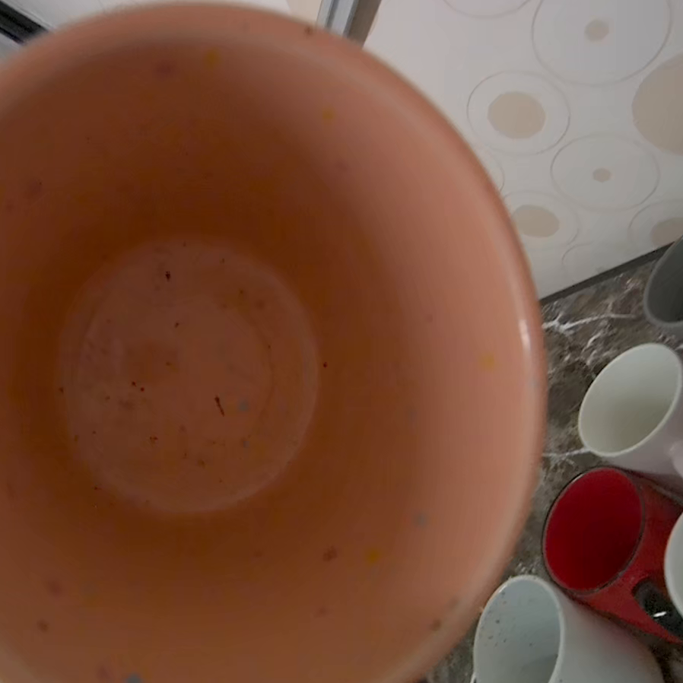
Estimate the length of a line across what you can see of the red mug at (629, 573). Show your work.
True size ≈ 8.0 cm
Endpoints: (610, 615), (666, 497)
Size in the image = √((666 - 610)² + (615 - 497)²) = 131 px
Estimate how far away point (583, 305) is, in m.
0.640
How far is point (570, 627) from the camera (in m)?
0.325
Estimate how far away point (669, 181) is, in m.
0.511
